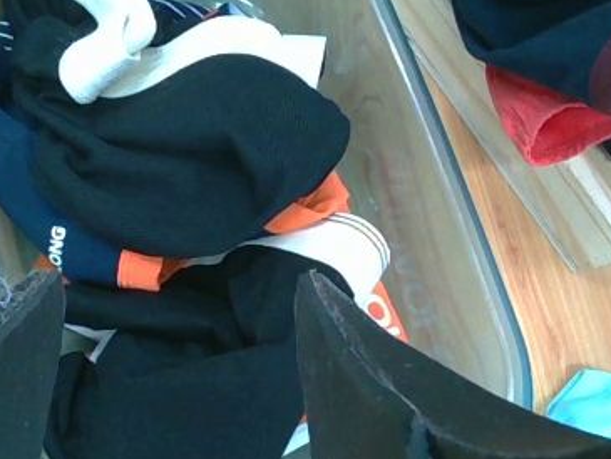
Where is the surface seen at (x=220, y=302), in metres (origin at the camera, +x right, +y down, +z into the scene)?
(-0.039, 0.033, 0.325)

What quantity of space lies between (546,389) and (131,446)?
0.286 metres

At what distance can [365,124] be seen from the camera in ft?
1.432

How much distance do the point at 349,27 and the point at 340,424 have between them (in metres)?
0.342

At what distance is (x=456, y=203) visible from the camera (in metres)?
0.381

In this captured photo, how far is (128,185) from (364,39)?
0.172 m

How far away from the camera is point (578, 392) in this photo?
18.05 inches

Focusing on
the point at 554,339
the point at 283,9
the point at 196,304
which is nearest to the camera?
the point at 196,304

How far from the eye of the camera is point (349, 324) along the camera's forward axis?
0.374 ft

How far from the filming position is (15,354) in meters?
0.108

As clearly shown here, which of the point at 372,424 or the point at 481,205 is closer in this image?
the point at 372,424

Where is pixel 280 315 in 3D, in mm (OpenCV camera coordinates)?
(-12, 36, 308)

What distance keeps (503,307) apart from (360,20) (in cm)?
17.1

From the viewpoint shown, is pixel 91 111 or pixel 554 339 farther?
pixel 554 339

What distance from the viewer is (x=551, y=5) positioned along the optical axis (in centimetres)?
36.1

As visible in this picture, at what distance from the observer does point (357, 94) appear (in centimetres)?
43.1

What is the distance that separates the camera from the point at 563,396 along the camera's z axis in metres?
0.466

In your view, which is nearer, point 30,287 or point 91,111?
point 30,287

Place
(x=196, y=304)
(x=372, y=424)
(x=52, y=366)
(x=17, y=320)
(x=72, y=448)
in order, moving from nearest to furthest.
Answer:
(x=372, y=424)
(x=17, y=320)
(x=52, y=366)
(x=72, y=448)
(x=196, y=304)

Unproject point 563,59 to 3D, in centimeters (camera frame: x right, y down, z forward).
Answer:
(11.7, -7.9, 34.7)

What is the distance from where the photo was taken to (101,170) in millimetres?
311

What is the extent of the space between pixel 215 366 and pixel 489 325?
0.157 meters

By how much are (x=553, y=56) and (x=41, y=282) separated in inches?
11.46
